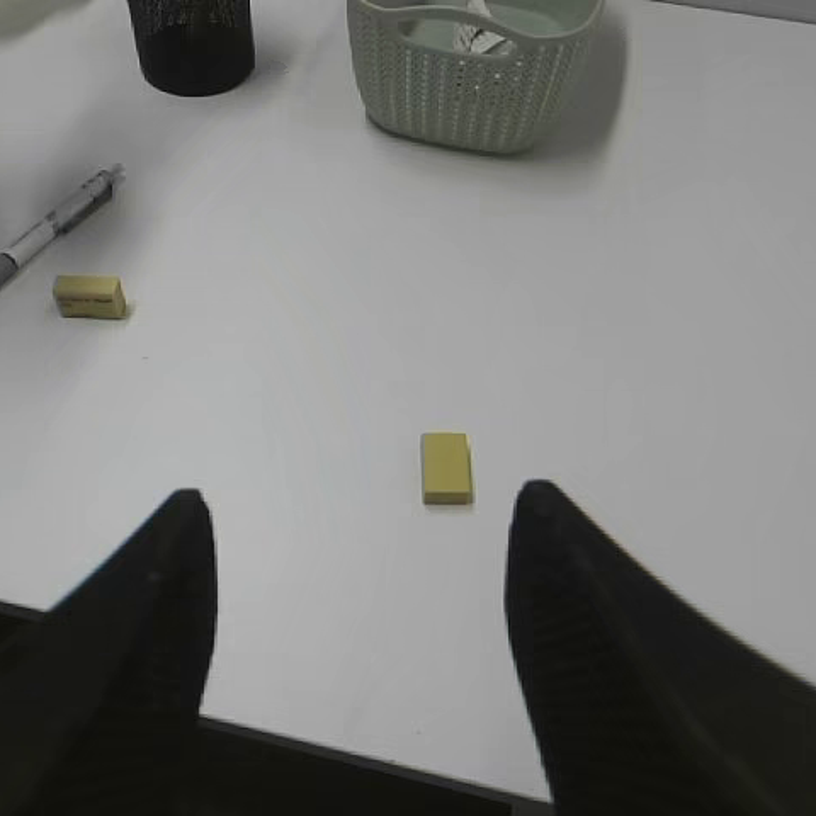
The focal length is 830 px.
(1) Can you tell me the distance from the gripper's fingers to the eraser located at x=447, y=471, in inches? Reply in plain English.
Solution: Straight-line range from the fingertips to the eraser located at x=447, y=471: 10.1 inches.
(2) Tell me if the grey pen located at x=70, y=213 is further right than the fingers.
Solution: no
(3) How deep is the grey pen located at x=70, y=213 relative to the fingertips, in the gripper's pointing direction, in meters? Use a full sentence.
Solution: Along the gripper's pointing direction, the grey pen located at x=70, y=213 lies ahead of the fingertips by 0.375 meters.
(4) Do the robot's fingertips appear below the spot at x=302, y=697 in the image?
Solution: No.
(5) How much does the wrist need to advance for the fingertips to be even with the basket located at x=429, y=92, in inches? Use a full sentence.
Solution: Moving straight along its axis, the tool tip reaches the level of the basket located at x=429, y=92 after 16.5 inches.
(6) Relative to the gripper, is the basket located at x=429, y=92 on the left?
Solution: no
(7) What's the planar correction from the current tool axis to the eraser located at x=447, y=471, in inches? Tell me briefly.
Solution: You'd move 1.6 inches to the right and 4.8 inches down.
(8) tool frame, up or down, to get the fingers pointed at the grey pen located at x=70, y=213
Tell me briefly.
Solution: Move the gripper down.
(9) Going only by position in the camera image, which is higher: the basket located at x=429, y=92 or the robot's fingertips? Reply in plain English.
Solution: The basket located at x=429, y=92 is higher in the camera image.
